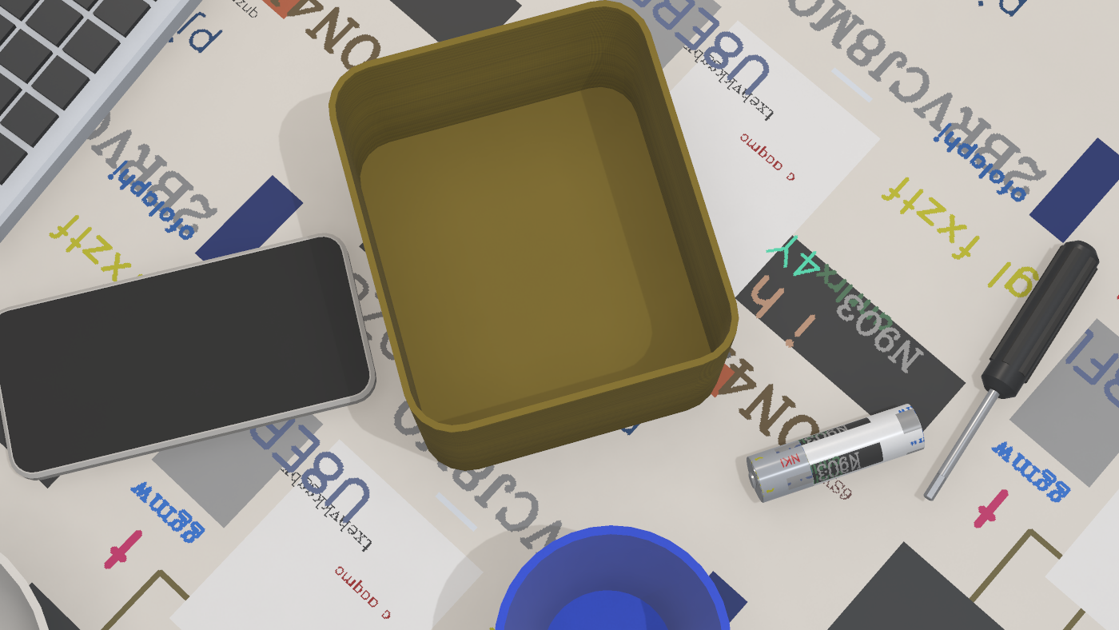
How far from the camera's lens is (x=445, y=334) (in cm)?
70.8

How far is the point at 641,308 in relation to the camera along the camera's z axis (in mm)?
710

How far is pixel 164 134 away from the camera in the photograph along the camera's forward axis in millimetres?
731

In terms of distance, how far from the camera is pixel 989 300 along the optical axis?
713mm

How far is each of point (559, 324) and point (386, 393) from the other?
0.072 m

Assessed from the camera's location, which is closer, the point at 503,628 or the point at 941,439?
the point at 503,628

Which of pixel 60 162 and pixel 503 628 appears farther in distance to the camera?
pixel 60 162

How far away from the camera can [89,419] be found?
0.695 m

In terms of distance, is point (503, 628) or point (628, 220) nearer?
point (503, 628)

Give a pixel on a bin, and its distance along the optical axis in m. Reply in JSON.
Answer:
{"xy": [535, 233], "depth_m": 0.717}

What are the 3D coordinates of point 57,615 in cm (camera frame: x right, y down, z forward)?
(-18.8, 11.3, 68.5)

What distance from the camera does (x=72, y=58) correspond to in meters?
0.724

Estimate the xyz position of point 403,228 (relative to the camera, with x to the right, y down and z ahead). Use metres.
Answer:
(-0.061, -0.034, 0.718)

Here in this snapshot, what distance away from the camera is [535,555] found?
61.2 cm

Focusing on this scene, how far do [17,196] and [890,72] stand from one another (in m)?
0.349

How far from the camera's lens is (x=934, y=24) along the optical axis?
0.741 metres

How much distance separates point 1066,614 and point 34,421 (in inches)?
15.60

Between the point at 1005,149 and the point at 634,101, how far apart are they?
150 millimetres

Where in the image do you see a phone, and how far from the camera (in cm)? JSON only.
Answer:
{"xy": [181, 356], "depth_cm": 70.1}
